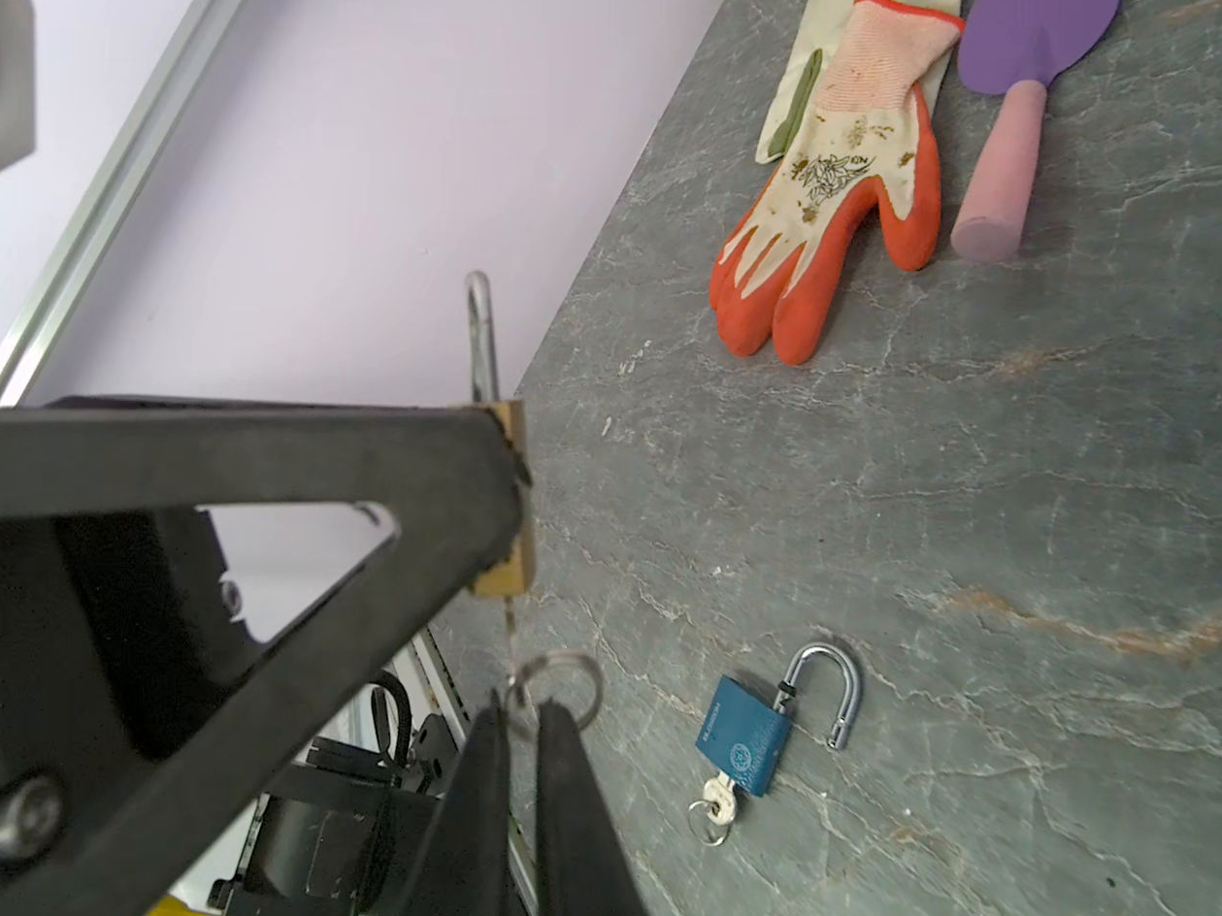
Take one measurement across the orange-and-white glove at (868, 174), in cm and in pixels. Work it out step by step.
Physical size ≈ 20.8 cm
Opposite edges: (775, 348), (954, 17)
Size in pixels = sqrt((954 - 775)^2 + (348 - 17)^2) = 376 px
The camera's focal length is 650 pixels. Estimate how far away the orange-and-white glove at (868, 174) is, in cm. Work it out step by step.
Distance from the camera = focal length * physical size / size in pixels = 650 * 20.8 / 376 = 36.0 cm
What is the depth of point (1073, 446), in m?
0.258
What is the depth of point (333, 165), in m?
0.605
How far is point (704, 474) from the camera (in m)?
0.408
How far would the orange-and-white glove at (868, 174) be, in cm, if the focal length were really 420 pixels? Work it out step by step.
Distance from the camera = focal length * physical size / size in pixels = 420 * 20.8 / 376 = 23.2 cm
